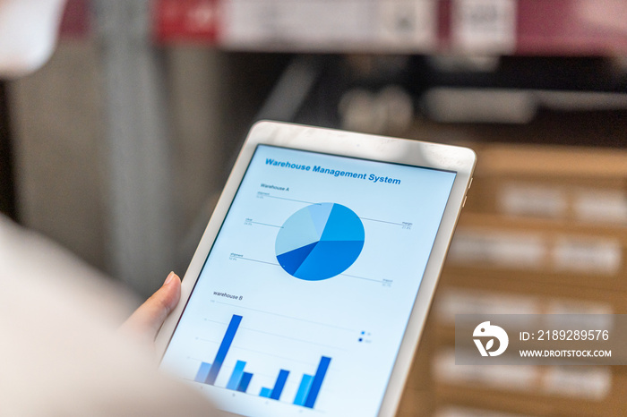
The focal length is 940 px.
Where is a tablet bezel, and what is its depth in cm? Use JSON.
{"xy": [351, 150], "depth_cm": 69.4}
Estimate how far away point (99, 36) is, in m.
1.005
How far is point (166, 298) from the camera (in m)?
0.662
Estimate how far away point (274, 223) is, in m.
0.680
